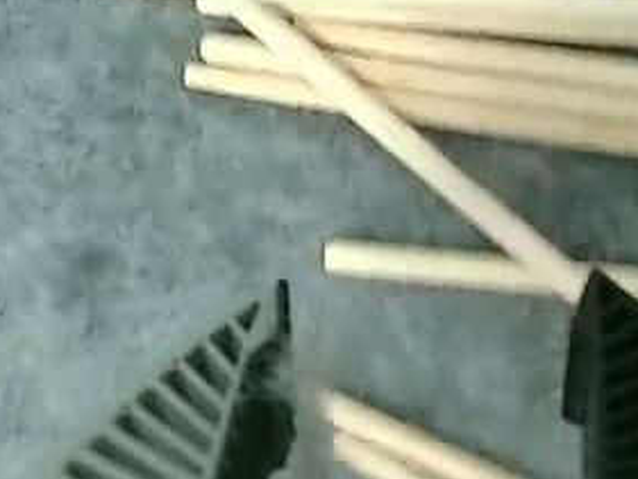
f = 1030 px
How far off is pixel column 305, row 475 from whoever took this picture? Give it in mm. No need to be exact.
193
camera to the chopsticks at column 634, row 10 distance pls
Give it in mm. No need to be exact.
167
Given 300 mm, is pixel column 114, row 269 nearer the camera than that? Yes or no?
Yes
Guess how far pixel column 112, row 427 is from the lens. Give it in mm. No need to be exact.
107
